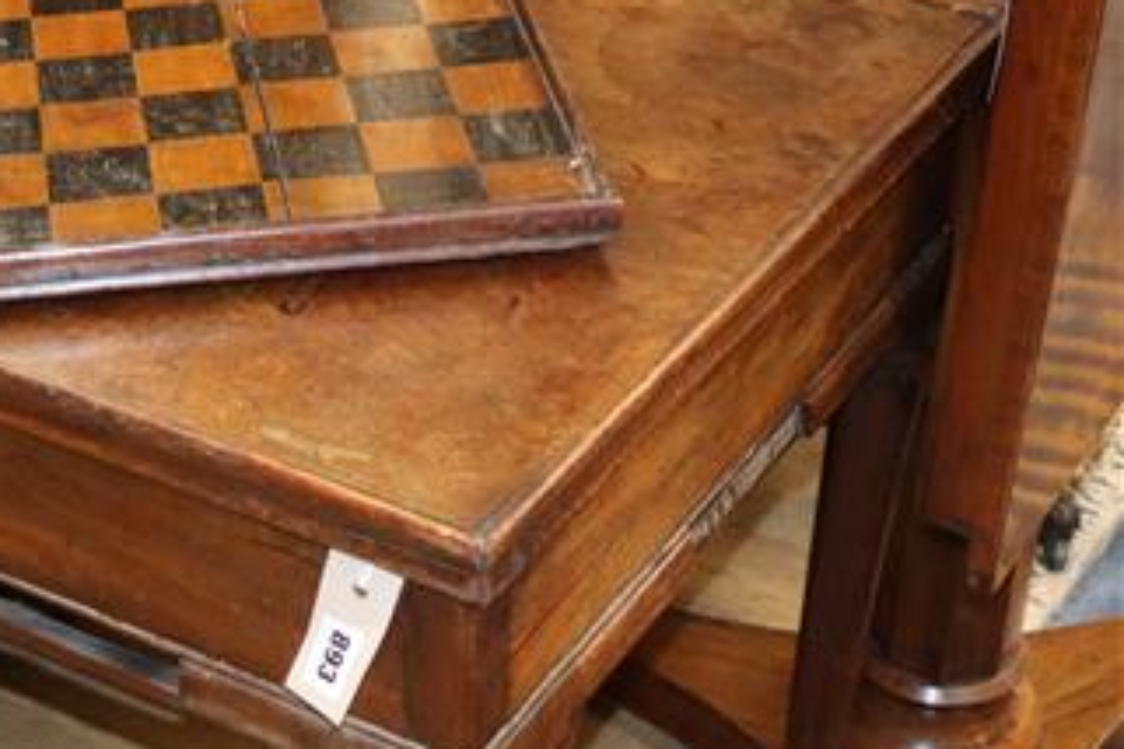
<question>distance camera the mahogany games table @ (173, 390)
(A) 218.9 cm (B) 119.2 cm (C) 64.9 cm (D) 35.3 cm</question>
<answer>(A)</answer>
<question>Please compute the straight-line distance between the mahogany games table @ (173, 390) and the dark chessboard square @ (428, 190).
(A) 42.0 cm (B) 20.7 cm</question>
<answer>(B)</answer>
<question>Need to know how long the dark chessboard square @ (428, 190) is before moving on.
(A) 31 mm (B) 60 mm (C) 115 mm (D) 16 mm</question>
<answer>(B)</answer>
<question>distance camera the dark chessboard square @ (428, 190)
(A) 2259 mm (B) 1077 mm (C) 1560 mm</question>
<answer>(A)</answer>
